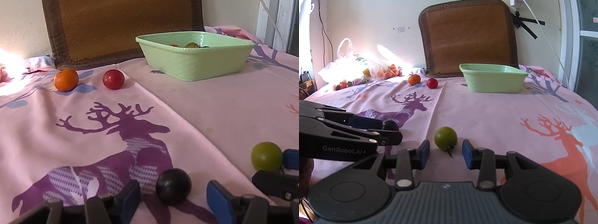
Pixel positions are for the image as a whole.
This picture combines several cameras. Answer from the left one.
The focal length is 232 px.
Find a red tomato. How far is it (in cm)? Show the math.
Location: (113, 79)
Edge pixels: (102, 79), (125, 79)
Size in the image = 125 − 102 = 23 px
Actual size ≈ 3.1 cm
Distance from the camera = focal length × actual size ÷ size in the image = 232 × 3.1 ÷ 23 = 31.3 cm
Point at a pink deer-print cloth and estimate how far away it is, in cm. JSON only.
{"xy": [233, 105], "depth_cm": 28.1}
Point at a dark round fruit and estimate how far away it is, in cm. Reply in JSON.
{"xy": [173, 190], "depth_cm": 14.9}
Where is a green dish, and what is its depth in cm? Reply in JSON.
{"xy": [196, 59], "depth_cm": 30.8}
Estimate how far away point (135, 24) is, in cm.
49.3
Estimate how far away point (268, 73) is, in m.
0.392
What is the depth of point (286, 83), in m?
0.360
